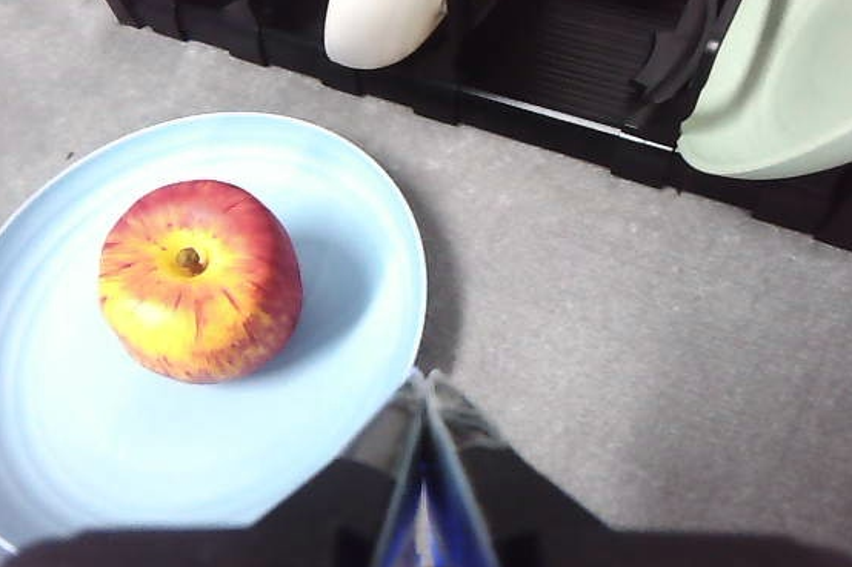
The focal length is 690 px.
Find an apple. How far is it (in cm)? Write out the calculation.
Position in the image: (200, 274)
Edge pixels: (99, 281), (300, 281)
Size in the image = 300 − 99 = 201 px
Actual size ≈ 6.8 cm
Distance = focal length × actual size ÷ size in the image = 690 × 6.8 ÷ 201 = 23.3 cm
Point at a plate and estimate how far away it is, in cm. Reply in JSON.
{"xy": [63, 438], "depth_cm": 27.8}
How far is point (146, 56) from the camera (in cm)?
39.4
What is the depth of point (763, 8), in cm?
31.9
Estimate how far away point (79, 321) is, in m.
0.31
